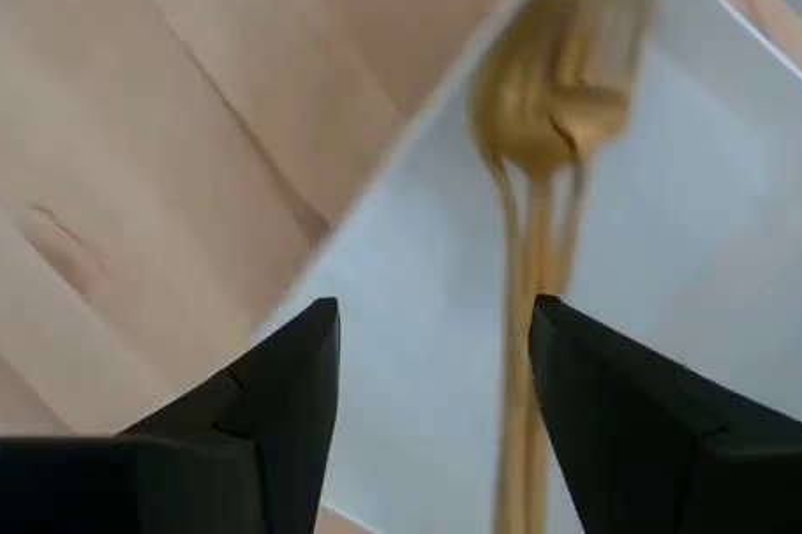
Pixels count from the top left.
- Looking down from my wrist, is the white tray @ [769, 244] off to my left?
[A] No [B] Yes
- A
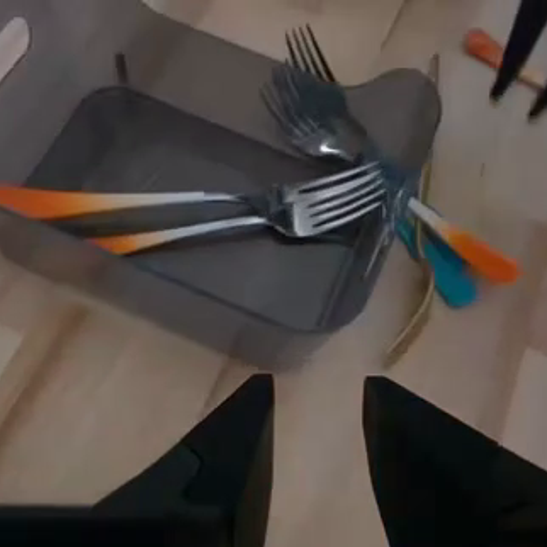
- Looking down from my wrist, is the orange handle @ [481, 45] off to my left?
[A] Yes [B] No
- B
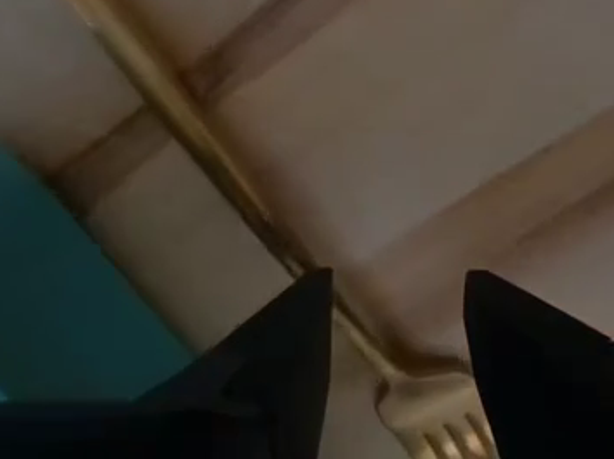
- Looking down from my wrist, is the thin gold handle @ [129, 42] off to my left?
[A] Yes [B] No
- A
